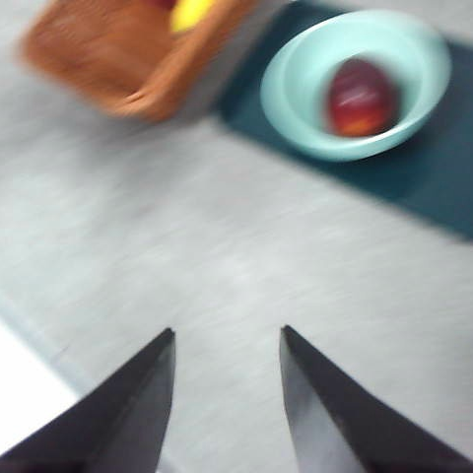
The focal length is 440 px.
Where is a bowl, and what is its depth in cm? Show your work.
Location: (302, 87)
Endpoints: (274, 126), (444, 41)
Size in pixels = √((444 − 274)² + (126 − 41)²) = 190 px
Actual size ≈ 16.0 cm
Distance = focal length × actual size / size in pixels = 440 × 16.0 / 190 = 37.1 cm
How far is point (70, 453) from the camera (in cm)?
6.8
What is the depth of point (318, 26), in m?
0.358
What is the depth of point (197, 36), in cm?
38.6
